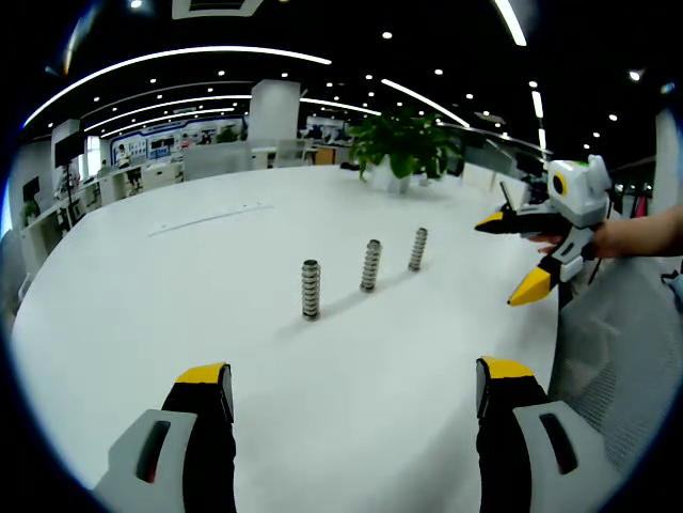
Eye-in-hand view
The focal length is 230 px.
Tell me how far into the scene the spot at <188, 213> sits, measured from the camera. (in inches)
16.6 inches
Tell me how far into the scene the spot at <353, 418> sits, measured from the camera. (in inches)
5.0 inches
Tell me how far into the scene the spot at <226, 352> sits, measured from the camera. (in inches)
6.2 inches
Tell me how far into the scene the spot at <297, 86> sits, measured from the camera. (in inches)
163.6 inches
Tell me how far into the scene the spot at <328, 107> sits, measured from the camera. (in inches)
212.7 inches
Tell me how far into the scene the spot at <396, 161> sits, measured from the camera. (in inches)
24.3 inches
